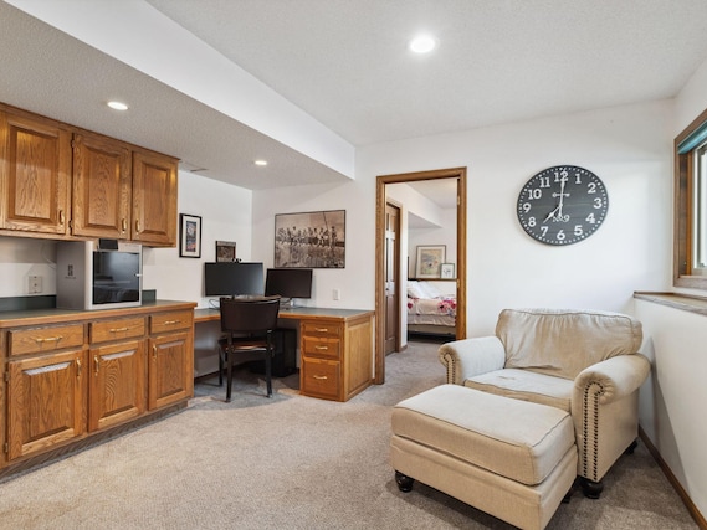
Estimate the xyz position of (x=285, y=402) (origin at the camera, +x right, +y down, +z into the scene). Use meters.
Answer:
(-0.60, 1.21, 3.39)

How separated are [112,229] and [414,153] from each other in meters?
2.69

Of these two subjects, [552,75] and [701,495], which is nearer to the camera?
[701,495]

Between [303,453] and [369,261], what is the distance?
6.74ft

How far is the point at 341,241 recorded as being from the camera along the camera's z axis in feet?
13.6

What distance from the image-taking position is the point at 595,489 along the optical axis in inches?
77.5

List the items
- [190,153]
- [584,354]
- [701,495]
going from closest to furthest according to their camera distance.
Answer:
1. [701,495]
2. [584,354]
3. [190,153]

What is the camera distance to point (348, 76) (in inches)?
103

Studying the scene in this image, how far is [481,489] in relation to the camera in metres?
1.72

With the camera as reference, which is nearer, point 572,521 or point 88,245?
point 572,521

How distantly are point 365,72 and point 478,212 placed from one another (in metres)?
1.63

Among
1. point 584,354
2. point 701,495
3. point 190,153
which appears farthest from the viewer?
point 190,153

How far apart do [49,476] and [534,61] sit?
12.3 feet

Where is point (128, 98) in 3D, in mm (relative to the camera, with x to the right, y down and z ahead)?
(-1293, -958, 2229)

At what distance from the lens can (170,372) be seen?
9.97ft

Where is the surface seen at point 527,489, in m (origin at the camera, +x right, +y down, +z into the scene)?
(0.72, 0.93, 1.59)

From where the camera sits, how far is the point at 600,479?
196cm

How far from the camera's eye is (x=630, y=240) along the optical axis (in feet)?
9.83

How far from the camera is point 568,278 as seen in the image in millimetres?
3179

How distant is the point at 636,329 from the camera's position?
97.0 inches

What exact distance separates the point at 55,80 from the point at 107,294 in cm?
137

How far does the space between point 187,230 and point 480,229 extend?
2872mm

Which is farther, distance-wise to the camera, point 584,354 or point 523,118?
point 523,118
